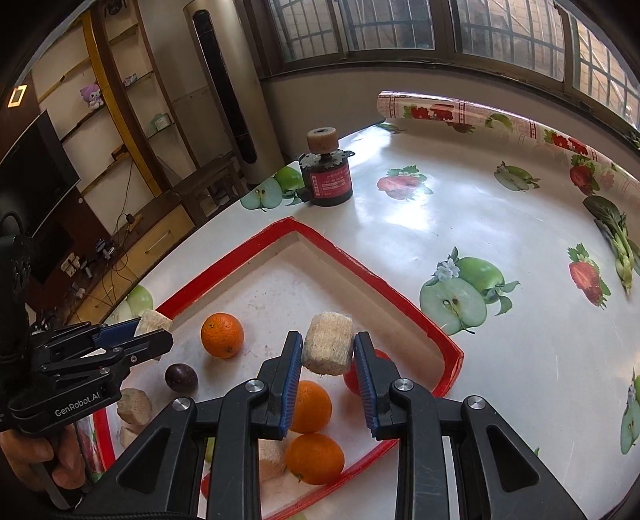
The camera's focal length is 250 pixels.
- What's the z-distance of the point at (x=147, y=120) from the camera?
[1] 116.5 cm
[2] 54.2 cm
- 1
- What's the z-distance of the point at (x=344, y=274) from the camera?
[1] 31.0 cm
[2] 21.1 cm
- 2
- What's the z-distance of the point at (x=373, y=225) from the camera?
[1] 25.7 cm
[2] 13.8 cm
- 1
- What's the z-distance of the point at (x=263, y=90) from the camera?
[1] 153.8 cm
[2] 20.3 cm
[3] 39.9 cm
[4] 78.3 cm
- 1
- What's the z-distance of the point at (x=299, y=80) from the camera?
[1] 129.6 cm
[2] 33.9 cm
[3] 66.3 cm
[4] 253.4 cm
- 1
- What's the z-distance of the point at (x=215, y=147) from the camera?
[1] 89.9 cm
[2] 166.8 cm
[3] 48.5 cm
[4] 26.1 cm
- 2
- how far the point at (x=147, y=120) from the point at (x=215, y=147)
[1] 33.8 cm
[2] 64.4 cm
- 2
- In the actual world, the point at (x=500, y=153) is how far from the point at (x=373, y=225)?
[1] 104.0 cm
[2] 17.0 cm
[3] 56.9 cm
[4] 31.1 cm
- 4
